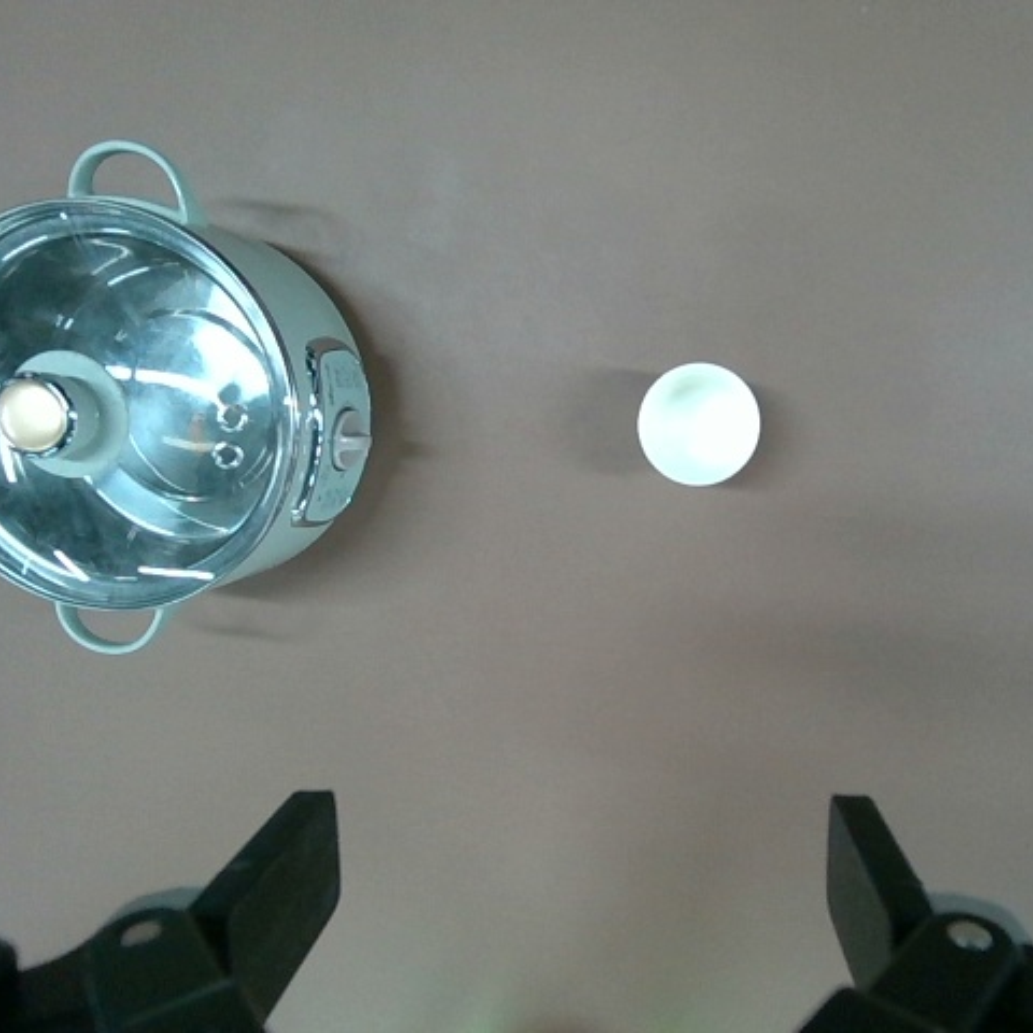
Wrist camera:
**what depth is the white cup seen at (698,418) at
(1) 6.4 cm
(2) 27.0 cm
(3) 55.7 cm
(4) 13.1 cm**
3

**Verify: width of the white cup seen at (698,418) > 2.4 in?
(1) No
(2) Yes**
2

